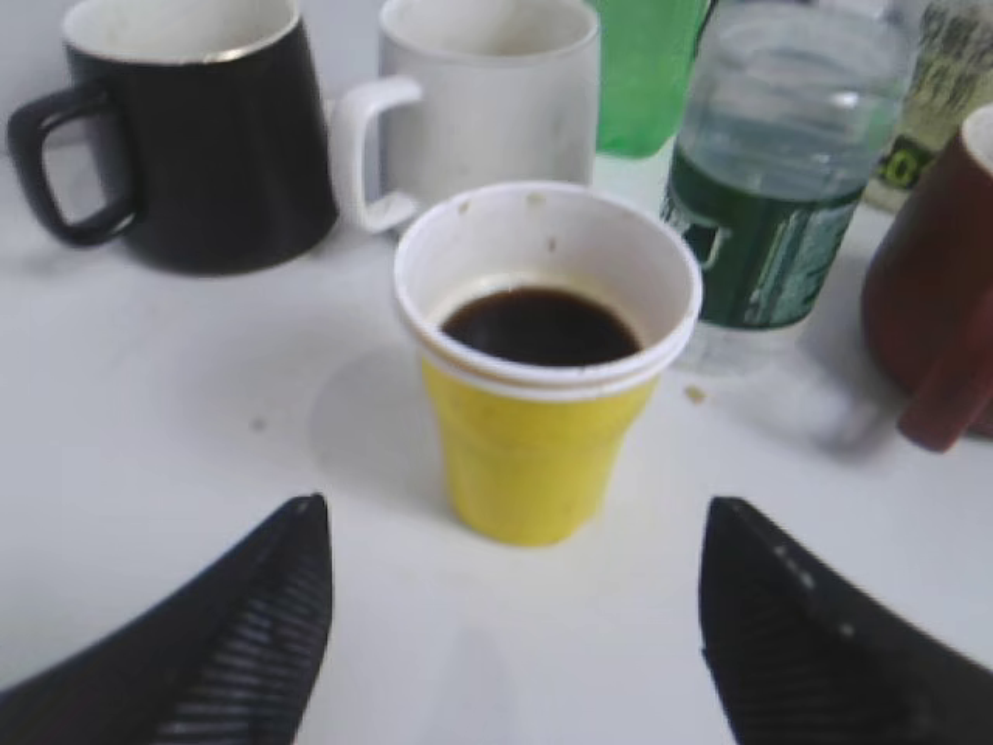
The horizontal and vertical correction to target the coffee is 10 millimeters right and 8 millimeters up.
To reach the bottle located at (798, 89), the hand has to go right.
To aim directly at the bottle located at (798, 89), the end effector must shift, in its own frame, up.
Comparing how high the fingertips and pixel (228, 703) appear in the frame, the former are higher.
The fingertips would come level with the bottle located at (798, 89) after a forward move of 116 millimeters.
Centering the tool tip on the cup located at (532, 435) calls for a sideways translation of 5 millimeters right.
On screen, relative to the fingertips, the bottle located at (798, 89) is higher.
